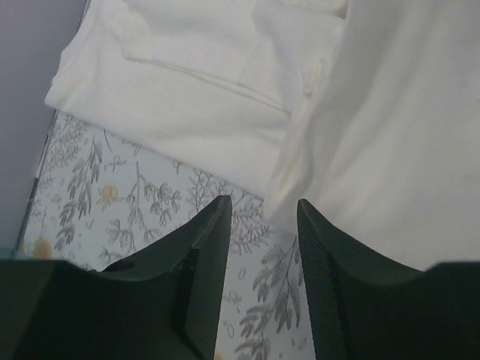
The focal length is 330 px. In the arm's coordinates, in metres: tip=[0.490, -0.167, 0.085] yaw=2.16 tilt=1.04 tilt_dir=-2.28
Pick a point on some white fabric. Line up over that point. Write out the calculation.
White fabric: at (415, 150)
Spot straight below the gripper: (305, 202)
Error right in the image ~ 0.064 m
Error up in the image ~ 0.029 m
Image right, in the arm's axes = (cos(yaw), sin(yaw)) = (cos(2.16), sin(2.16)) = (-0.556, 0.831)
Image up, in the arm's axes = (-sin(yaw), cos(yaw)) = (-0.831, -0.556)
Move = error right * image right + error up * image up = 0.064 * (-0.556, 0.831) + 0.029 * (-0.831, -0.556) = (-0.060, 0.037) m
Target = tip + move = (0.490, -0.167) + (-0.060, 0.037) = (0.430, -0.130) m
Distance to move = sqrt((-0.060)**2 + 0.037**2) = 0.070 m
Lined up before moving (within 0.02 m)? 0.070 >= 0.02, so no
